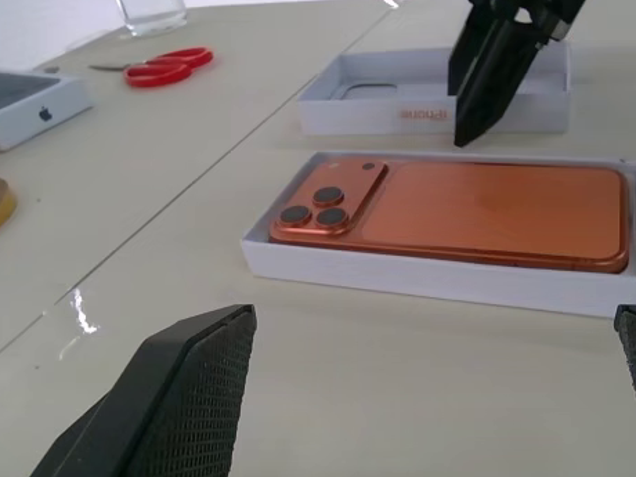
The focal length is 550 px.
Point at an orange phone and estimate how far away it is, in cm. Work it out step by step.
Position in the image: (528, 216)
Edges: (290, 197), (628, 222)
Span in pixels = sqrt((628 - 290)^2 + (222 - 197)^2) = 339 px
Actual span: about 15.4 cm
Distance = focal length * actual span / span in pixels = 550 * 15.4 / 339 = 25.0 cm
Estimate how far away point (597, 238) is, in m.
0.214
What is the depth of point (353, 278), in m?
0.241
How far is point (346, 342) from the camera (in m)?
0.219
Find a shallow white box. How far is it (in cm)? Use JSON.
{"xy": [0, 127], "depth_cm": 43.3}
